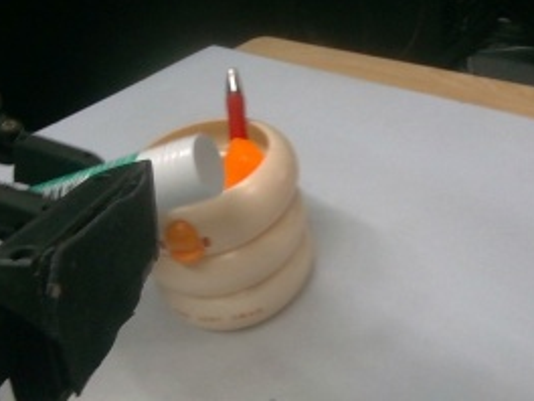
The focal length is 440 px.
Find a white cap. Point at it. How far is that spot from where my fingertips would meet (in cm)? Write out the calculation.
Where the fingertips would meet: at (343, 183), depth ≈ 11.2 cm
White cap: at (185, 161), depth ≈ 16.1 cm
Forward = object depth − fingertip depth = 16.1 − 11.2 = 4.9 cm
Right of the fingertips ≈ -5.4 cm
Down from the fingertips ≈ -0.5 cm
Distance = √(forward² + right² + down²) = √(4.9² + (-5.4)² + (-0.5)²) = 7.3 cm
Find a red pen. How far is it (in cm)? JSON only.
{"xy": [233, 82], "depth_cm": 26.2}
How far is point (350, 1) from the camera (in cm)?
154.9
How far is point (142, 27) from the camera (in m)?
1.090
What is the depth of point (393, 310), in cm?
26.1
